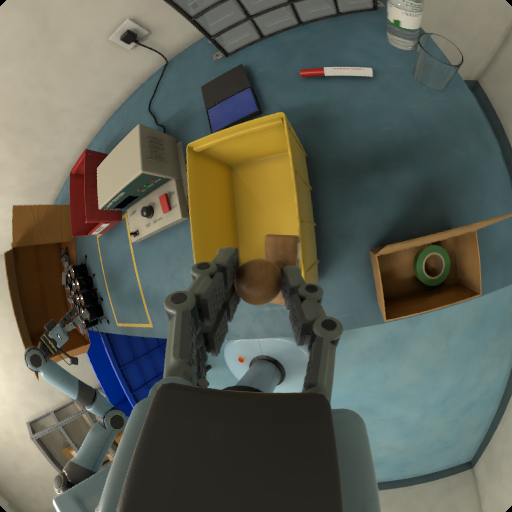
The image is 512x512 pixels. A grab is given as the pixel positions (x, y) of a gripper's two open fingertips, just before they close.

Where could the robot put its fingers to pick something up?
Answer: [[332, 87], [342, 62]]

